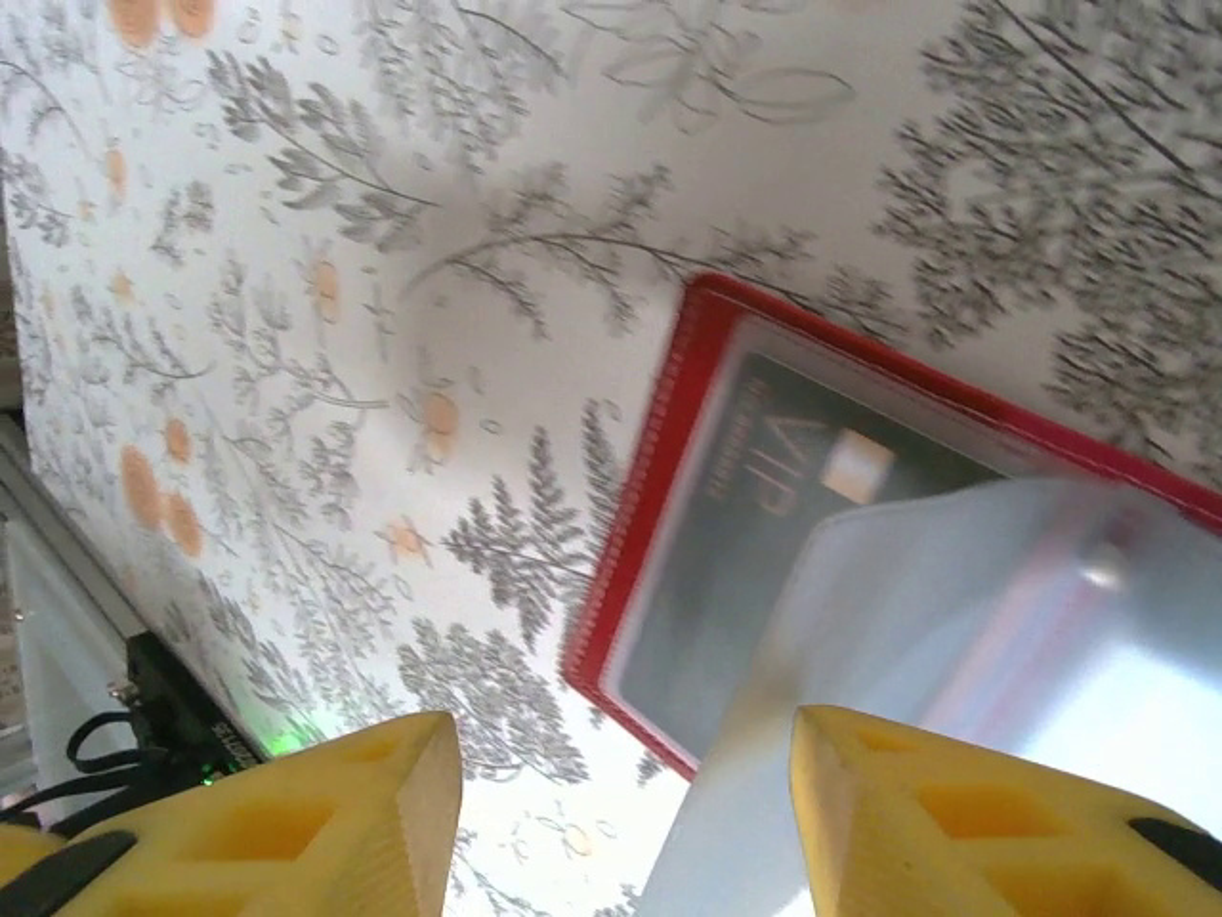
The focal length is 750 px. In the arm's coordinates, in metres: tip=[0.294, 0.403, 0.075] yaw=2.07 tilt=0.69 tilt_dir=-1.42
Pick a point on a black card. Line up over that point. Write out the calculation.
Black card: at (799, 453)
Where the gripper would land: (808, 596)
Offset right in the picture ≈ -0.003 m
Offset up in the picture ≈ 0.026 m
Picture right, in the arm's axes = (cos(yaw), sin(yaw)) = (cos(2.07), sin(2.07)) = (-0.479, 0.878)
Picture up, in the arm's axes = (-sin(yaw), cos(yaw)) = (-0.878, -0.479)
Move = offset right × picture right + offset up × picture up = -0.003 × (-0.479, 0.878) + 0.026 × (-0.878, -0.479) = (-0.021, -0.015) m
New position = tip + move = (0.294, 0.403) + (-0.021, -0.015) = (0.273, 0.388) m
Length of the move = √((-0.021)² + (-0.015)²) = 0.026 m
Lined up before the move (within 0.02 m)? 0.026 ≥ 0.02, so no
